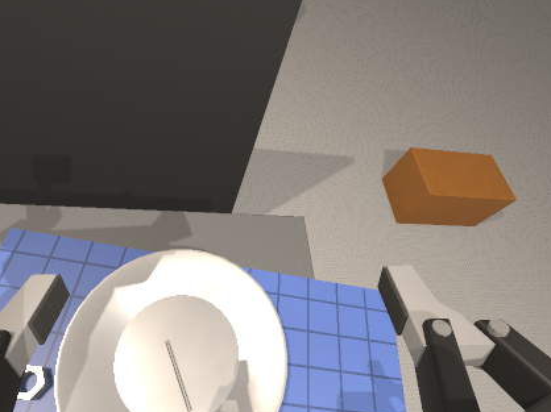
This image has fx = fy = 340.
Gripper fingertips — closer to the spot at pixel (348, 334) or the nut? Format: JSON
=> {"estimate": "nut"}
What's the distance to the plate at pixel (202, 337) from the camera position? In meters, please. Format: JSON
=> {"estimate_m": 0.359}
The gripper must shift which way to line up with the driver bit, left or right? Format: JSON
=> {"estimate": "left"}
